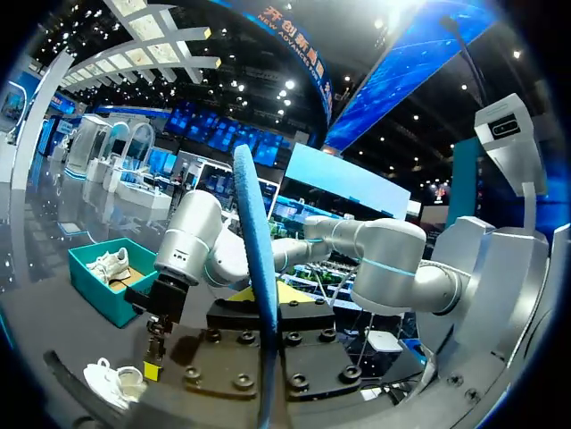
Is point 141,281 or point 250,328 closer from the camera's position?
point 250,328

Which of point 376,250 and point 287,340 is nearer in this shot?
point 287,340

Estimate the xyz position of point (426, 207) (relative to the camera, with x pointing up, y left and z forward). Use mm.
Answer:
(223, -5301, 5315)

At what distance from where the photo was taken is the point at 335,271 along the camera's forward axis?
92.39 inches

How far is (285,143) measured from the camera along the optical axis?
6.580m

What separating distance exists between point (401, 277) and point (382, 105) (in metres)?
4.820

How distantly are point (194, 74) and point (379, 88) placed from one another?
194.43 inches

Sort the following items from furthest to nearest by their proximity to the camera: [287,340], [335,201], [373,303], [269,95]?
[269,95], [335,201], [373,303], [287,340]

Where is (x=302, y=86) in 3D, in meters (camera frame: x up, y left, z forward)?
(3.464, -0.618, 4.267)

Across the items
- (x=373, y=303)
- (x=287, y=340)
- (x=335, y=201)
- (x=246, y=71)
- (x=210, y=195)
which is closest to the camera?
(x=287, y=340)

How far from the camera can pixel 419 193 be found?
19.385 ft

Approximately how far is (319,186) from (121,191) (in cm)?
509.5

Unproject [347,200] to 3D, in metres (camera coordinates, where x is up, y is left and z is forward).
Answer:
(0.175, -0.897, 2.372)

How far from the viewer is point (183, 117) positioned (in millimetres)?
6003

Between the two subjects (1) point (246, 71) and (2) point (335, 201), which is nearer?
(2) point (335, 201)

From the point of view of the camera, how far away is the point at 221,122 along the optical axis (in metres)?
6.295

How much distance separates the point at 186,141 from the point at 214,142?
44.47 inches

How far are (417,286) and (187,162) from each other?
716.3 cm

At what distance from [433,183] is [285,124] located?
6285 millimetres

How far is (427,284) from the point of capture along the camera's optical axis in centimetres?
26.7

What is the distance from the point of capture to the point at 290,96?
15.879 feet

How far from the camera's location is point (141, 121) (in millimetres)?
3901

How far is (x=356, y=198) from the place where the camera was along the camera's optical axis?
232.2 cm
